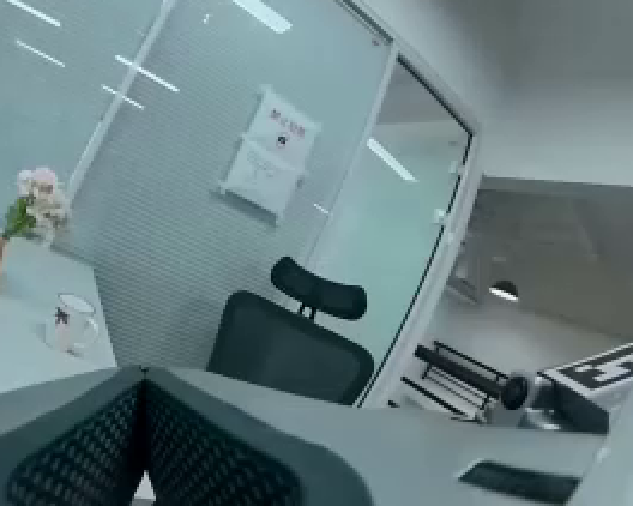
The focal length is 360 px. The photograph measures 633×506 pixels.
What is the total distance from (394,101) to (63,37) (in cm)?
171.3

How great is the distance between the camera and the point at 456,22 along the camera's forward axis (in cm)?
222.9

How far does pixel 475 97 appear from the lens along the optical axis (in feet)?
8.003

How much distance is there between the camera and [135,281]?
130.7 centimetres

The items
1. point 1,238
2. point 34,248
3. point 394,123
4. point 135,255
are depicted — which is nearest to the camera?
point 1,238

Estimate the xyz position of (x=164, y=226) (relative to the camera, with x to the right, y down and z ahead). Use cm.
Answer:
(-57.7, -9.1, 132.8)

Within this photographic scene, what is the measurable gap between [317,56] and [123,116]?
96.4 cm

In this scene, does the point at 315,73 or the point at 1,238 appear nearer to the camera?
the point at 1,238

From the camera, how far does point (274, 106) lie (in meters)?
1.509

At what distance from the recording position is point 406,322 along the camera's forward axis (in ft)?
8.009

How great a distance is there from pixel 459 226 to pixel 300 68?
1.516 meters

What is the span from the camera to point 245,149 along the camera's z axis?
1.466 m

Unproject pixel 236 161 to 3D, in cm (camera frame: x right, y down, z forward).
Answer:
(-31.4, -37.2, 145.2)

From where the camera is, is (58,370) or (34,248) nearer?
(58,370)

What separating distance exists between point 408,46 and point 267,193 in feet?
3.973

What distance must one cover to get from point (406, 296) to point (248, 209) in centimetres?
127.7

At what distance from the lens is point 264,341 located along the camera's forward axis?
122.3cm

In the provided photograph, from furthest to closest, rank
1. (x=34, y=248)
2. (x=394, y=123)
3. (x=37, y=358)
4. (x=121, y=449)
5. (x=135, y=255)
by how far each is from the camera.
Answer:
(x=394, y=123) > (x=135, y=255) > (x=34, y=248) > (x=37, y=358) > (x=121, y=449)

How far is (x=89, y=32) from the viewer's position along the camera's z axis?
959mm

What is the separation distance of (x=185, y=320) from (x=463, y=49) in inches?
93.09

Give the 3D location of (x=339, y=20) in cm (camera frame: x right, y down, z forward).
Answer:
(19.1, -111.3, 164.5)

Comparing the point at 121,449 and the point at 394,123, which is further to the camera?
the point at 394,123

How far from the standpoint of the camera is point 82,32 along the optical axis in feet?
3.092
